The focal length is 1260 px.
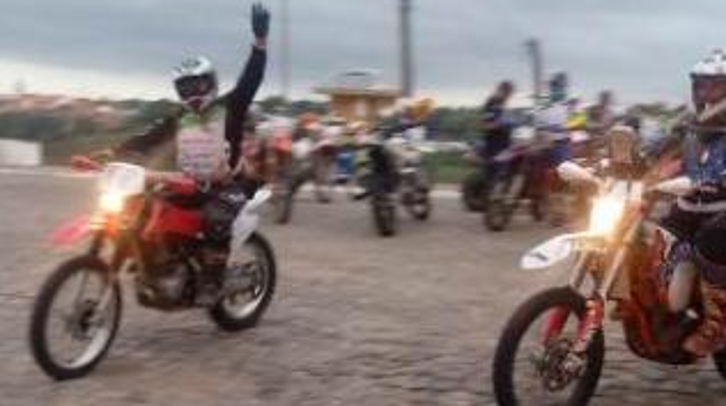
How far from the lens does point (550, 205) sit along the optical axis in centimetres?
1518

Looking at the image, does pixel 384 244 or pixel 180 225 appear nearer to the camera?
pixel 180 225

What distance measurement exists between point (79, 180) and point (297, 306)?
17.0m

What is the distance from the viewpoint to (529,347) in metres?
5.23

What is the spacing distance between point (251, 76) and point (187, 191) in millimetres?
797

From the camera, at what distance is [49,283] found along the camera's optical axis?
20.9 ft

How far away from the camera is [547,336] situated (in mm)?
5265

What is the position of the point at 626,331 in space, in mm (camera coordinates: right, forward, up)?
(1212, 5715, -592)

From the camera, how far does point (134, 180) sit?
269 inches

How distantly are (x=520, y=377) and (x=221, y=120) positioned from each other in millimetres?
3098

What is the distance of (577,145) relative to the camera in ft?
48.4

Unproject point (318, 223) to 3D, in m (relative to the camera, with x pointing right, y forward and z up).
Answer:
(-0.54, 15.36, -0.25)

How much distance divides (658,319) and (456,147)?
1269 centimetres

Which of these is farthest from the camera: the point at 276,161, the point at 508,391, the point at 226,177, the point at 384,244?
the point at 276,161

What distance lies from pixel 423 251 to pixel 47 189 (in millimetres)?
11370

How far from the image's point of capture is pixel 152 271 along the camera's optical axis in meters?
7.17

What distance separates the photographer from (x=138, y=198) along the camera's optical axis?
6991mm

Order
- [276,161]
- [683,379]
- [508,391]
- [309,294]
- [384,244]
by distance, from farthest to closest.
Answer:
[276,161] > [384,244] > [309,294] > [683,379] > [508,391]

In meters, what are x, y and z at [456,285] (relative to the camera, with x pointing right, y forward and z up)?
(0.74, 9.89, -0.65)

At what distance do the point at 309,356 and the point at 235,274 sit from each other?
1.02m

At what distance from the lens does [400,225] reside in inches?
591

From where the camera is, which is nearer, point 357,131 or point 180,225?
point 180,225

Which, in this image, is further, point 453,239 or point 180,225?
point 453,239
